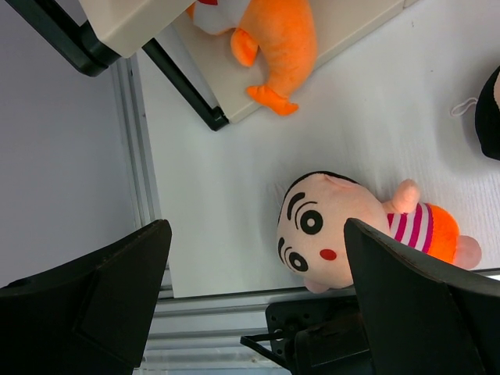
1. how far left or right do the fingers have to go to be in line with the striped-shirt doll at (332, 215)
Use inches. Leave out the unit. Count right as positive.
2.7
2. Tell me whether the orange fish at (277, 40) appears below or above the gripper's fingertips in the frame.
above
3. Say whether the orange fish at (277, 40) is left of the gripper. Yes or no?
no
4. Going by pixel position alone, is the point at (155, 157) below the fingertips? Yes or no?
no
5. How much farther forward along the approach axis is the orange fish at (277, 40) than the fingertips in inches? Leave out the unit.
8.8
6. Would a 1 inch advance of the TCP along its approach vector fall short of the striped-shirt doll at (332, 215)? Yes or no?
yes
